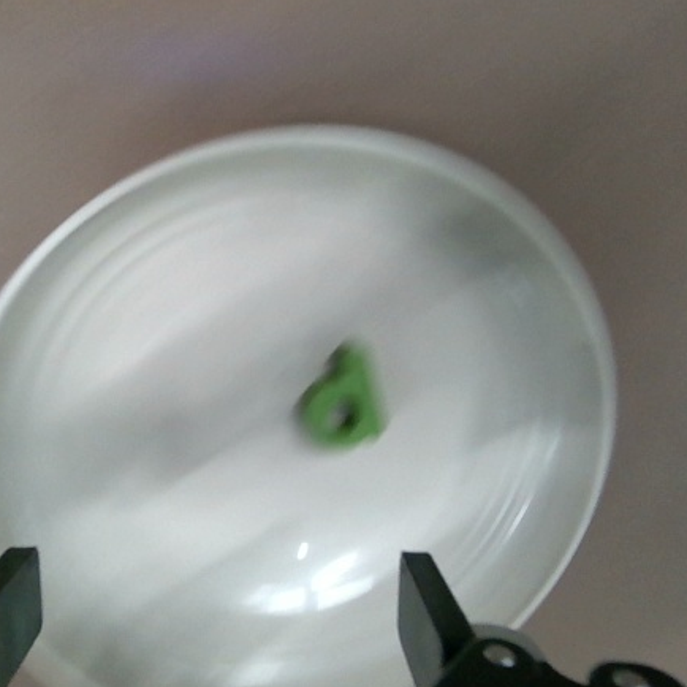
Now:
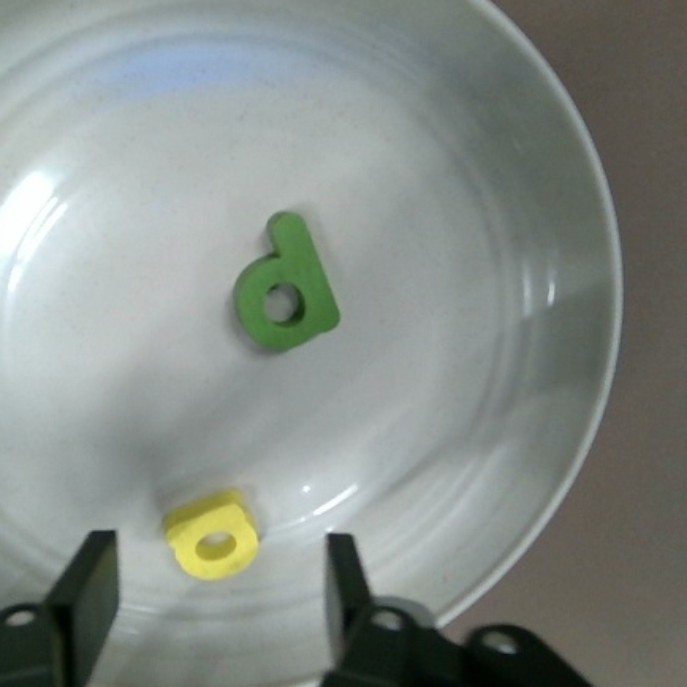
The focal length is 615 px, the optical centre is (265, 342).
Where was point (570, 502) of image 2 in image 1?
[557, 585]
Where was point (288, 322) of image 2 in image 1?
[342, 428]
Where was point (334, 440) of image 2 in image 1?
[368, 524]
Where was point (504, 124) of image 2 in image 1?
[527, 292]
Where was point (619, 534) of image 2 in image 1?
[597, 614]
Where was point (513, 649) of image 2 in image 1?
on the gripper
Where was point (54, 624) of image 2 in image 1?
on the gripper
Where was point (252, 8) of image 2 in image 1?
[343, 198]
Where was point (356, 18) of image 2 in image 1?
[422, 210]
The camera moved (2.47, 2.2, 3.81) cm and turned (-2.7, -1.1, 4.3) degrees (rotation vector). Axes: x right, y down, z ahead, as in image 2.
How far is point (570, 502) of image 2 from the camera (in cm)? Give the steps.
Match in image 1: (557, 585)
Lens distortion: small
With the camera's turn undone = (557, 585) rotated by (2.7, 1.1, -4.3) degrees = (583, 532)
Disparity in y = 532 − 502 = 30 px
Pixels from centre = 532 − 342 = 190 px
Depth = (focal length × move down − pixels from centre × move ahead) ÷ disparity = (615 × 2.2 − 190 × 3.81) ÷ 30 = (1353 − 723.9) ÷ 30 = 629.1 ÷ 30 = 21.0 cm
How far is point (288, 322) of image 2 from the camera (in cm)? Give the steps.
Match in image 1: (342, 428)
Lens distortion: small
With the camera's turn undone = (342, 428) rotated by (2.7, 1.1, -4.3) degrees = (359, 392)
Disparity in x = 359 − 288 = 71 px
Pixels from centre = 359 − 265 = 94 px
Depth = (focal length × move right − pixels from centre × move ahead) ÷ disparity = (615 × 2.47 − 94 × 3.81) ÷ 71 = (1519.05 − 358.14) ÷ 71 = 1160.91 ÷ 71 = 16.4 cm
